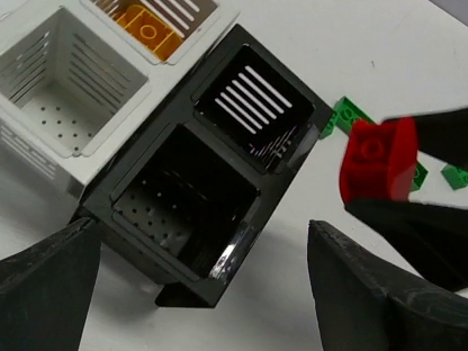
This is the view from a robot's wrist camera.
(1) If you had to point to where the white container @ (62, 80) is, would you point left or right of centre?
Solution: left
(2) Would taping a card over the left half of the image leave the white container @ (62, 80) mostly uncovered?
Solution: no
